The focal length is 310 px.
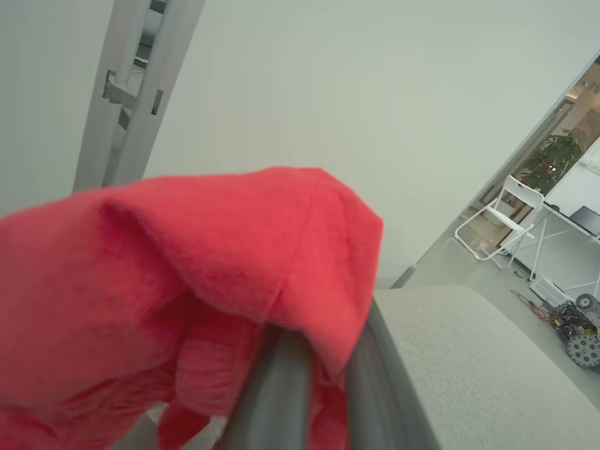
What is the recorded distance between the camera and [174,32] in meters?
0.39

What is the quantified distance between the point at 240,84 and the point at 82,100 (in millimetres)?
204

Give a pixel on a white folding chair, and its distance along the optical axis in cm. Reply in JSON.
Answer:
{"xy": [501, 219], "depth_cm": 271.5}

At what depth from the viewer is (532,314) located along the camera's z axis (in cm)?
238.0

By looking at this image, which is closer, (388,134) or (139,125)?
(139,125)

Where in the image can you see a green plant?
(551, 159)

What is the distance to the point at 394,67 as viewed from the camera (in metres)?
0.55

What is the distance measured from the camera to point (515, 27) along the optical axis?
60.4 centimetres

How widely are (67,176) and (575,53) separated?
1.18 meters

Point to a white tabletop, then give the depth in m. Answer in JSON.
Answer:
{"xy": [578, 229], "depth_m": 2.792}

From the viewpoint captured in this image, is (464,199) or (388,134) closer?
(388,134)

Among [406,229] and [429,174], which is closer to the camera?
[429,174]

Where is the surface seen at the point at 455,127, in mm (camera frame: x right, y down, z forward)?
(386, -243, 738)

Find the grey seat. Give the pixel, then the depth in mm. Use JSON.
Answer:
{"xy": [479, 362], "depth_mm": 523}

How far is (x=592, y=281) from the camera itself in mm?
2622

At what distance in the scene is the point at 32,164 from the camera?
40.7 centimetres

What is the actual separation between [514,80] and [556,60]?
16.4 centimetres

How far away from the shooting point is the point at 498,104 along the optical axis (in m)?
0.76

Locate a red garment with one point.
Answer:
(167, 262)

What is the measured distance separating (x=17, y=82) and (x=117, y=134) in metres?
0.12

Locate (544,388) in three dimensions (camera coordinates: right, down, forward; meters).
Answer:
(0.481, 0.323, 0.563)

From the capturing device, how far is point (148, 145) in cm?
46.1
